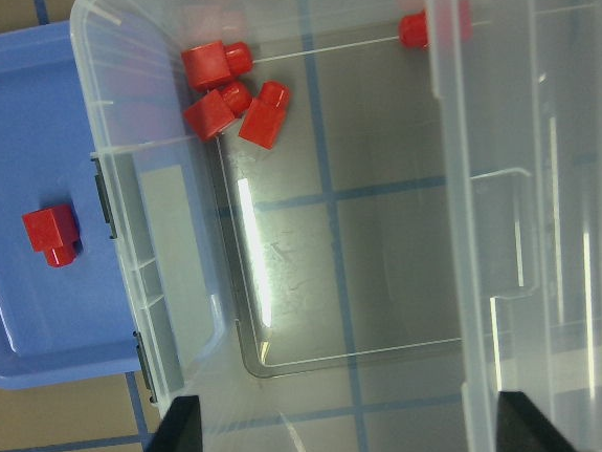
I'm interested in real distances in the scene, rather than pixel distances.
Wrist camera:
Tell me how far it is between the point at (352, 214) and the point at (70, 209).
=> 0.27 metres or so.
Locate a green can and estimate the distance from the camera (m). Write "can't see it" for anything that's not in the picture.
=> can't see it
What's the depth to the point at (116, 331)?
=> Estimated at 0.50 metres.
